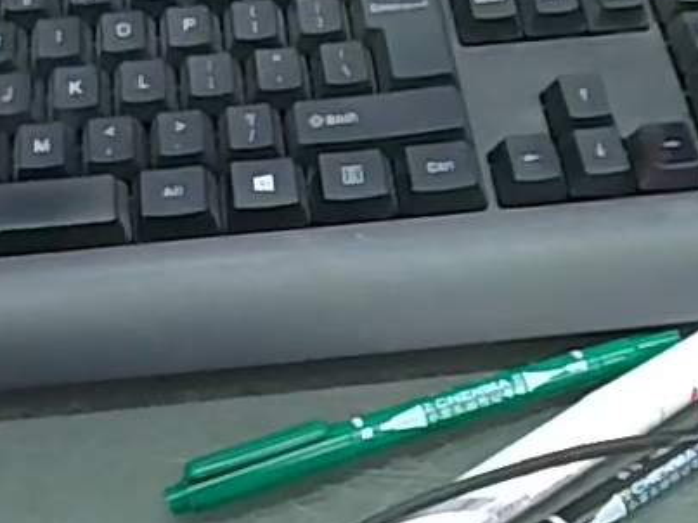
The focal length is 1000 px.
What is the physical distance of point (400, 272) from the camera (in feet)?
0.882

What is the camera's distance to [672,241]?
27.9 cm

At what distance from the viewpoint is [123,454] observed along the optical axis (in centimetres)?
25.4

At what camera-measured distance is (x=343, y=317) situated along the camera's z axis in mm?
265

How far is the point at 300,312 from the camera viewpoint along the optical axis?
264 millimetres

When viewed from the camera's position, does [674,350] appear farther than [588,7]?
No

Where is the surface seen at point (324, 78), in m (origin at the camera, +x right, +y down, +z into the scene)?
(-0.008, -0.051, 0.287)

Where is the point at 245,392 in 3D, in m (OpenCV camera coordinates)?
(-0.028, 0.035, 0.263)

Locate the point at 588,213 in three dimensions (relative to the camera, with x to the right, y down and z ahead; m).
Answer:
(0.064, -0.012, 0.280)

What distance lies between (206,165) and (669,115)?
0.429ft

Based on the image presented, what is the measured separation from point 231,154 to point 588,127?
98 mm

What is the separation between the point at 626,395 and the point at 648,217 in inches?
2.08

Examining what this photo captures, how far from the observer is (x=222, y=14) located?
11.68 inches

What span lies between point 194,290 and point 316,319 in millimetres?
33

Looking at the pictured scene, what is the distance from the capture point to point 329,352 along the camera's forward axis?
264 mm

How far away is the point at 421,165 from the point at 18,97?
11.5 cm

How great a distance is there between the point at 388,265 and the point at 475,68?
7.0cm

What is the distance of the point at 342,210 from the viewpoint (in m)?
0.269

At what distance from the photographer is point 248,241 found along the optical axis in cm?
26.6
